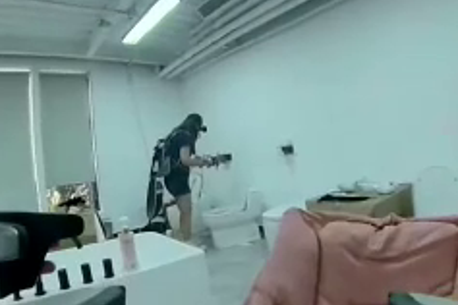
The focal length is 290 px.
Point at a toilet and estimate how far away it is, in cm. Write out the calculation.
Pixel: (232, 226)
Edge pixels: (211, 233), (261, 212)
Size in the image = √((261 − 211)² + (233 − 212)²) = 54 px
Actual size ≈ 63.8 cm
Distance from the camera = focal length × actual size ÷ size in the image = 290 × 63.8 ÷ 54 = 342.6 cm
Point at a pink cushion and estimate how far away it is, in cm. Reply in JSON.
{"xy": [317, 263], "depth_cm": 78.1}
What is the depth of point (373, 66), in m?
2.479
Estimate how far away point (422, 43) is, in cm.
213.2
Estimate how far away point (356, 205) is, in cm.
186.7
